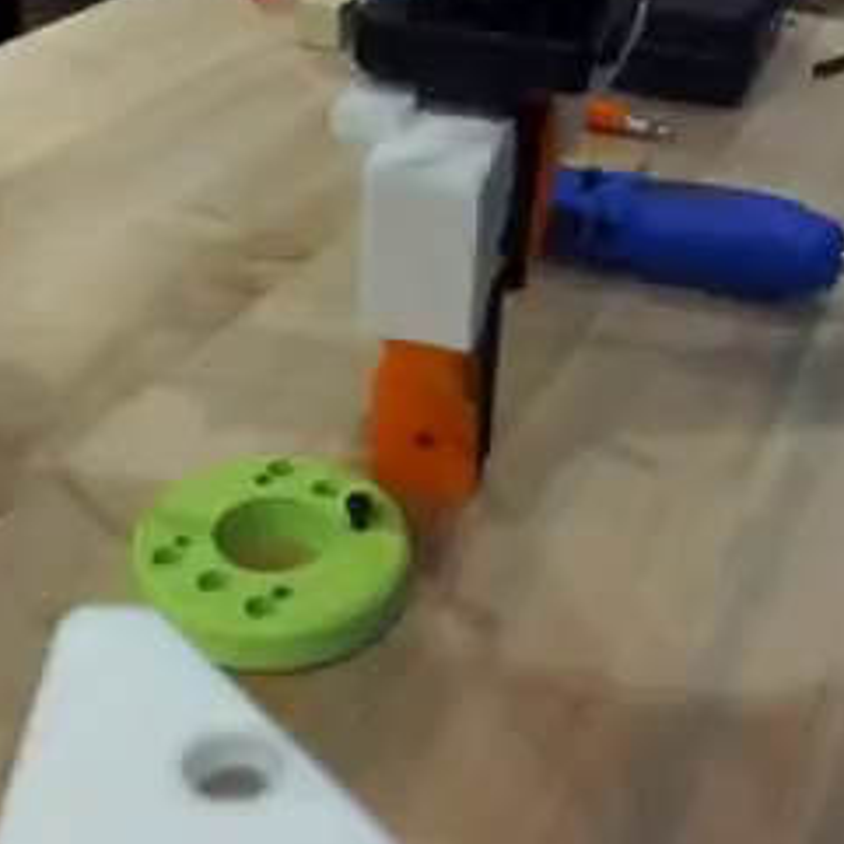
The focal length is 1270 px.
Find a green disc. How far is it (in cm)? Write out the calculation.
Pixel: (271, 541)
Edges: (139, 579), (407, 549)
Size in the image = √((407 − 139)² + (579 − 549)²) = 270 px
True size ≈ 8.5 cm
Distance from the camera = focal length × true size ÷ size in the image = 1270 × 8.5 ÷ 270 = 40.0 cm
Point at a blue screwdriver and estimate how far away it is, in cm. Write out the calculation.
Pixel: (737, 243)
Edges: (717, 291), (733, 191)
Size in the image = √((733 − 717)² + (291 − 191)²) = 101 px
True size ≈ 4.5 cm
Distance from the camera = focal length × true size ÷ size in the image = 1270 × 4.5 ÷ 101 = 56.6 cm
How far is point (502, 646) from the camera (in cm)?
40.1
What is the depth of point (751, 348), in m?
0.550
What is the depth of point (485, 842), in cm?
34.1
